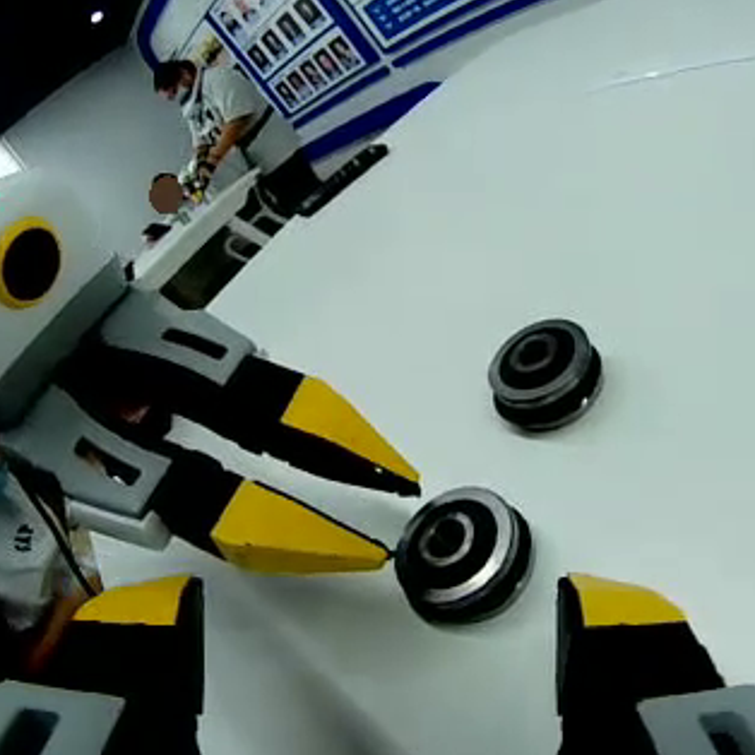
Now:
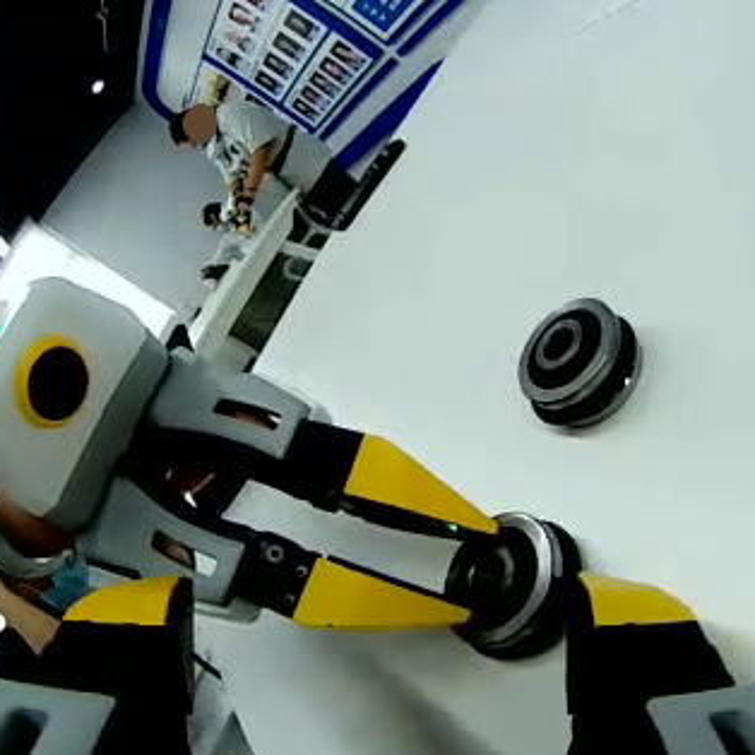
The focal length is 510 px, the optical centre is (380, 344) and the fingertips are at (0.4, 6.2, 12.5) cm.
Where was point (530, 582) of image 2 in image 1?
[484, 555]
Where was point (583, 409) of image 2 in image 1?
[545, 414]
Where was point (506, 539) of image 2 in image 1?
[468, 510]
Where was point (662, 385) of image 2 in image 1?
[623, 409]
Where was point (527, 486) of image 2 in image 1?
[482, 473]
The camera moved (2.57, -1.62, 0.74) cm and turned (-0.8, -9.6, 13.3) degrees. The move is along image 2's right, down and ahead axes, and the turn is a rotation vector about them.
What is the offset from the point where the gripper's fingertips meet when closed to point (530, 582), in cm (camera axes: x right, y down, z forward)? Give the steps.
Same point in image 1: (484, 555)
Lens distortion: significant, but it mostly cancels in the depth
Without the rotation = (484, 555) rotated by (0.8, 9.6, -13.3) degrees = (624, 518)
Disparity in x = 624 - 530 = 94 px
Pixels from centre = 624 - 380 = 244 px
Depth = (focal length * move right - pixels from centre * move ahead) / disparity = (510 * 2.57 - 244 * 0.74) / 94 = (1310.7 - 180.56) / 94 = 1130.14 / 94 = 12.0 cm
Right of the camera ≈ 4.0 cm
Down from the camera ≈ 6.3 cm
Offset = (right, down, depth) - fingertips = (4.0, 6.3, 12.0) - (0.4, 6.2, 12.5) = (3.6, 0.1, -0.5) cm
Between the fingers? maybe
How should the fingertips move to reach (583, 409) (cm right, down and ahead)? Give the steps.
Same point in image 1: (545, 414)
Lens distortion: small
Without the rotation = (545, 414) rotated by (0.8, 9.6, -13.3) degrees = (657, 359)
Disparity in x = 657 - 583 = 74 px
Pixels from centre = 657 - 380 = 277 px
Depth = (focal length * move right - pixels from centre * move ahead) / disparity = (510 * 2.57 - 277 * 0.74) / 74 = (1310.7 - 204.98) / 74 = 1105.72 / 74 = 14.9 cm
Right of the camera ≈ 6.3 cm
Down from the camera ≈ 2.0 cm
Offset = (right, down, depth) - fingertips = (6.3, 2.0, 14.9) - (0.4, 6.2, 12.5) = (5.9, -4.2, 2.4) cm
Between the fingers? no
